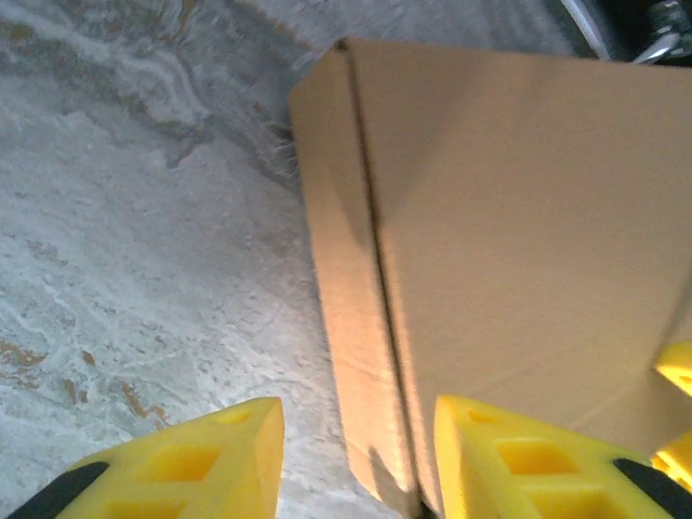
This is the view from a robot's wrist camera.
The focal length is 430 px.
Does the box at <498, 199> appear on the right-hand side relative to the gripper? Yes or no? yes
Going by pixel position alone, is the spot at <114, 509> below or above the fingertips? In the camera image, the spot at <114, 509> is below the fingertips.
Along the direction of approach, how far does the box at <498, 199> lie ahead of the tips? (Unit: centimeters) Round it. The forward distance from the fingertips along the gripper's pointing direction to the box at <498, 199> is 7 cm.
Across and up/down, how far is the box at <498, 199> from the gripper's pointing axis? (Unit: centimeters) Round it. To line the gripper up with the box at <498, 199> in its own frame, it should move 5 cm right and 3 cm up.
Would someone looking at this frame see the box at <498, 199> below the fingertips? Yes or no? No.
